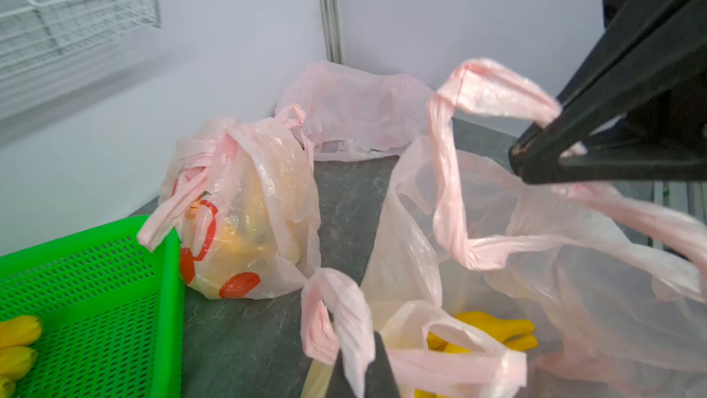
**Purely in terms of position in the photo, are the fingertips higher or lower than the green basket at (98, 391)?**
Higher

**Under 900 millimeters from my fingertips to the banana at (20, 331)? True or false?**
True

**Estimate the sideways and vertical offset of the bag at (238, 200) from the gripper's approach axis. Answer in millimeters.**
Left by 141 millimeters / down by 76 millimeters

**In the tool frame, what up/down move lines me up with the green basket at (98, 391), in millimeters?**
Down by 240 millimeters

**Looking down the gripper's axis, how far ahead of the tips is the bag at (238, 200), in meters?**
0.239 meters

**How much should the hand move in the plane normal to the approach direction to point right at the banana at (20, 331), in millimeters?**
Left by 360 millimeters / down by 175 millimeters

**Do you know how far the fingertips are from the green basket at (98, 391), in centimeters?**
39.2 centimeters

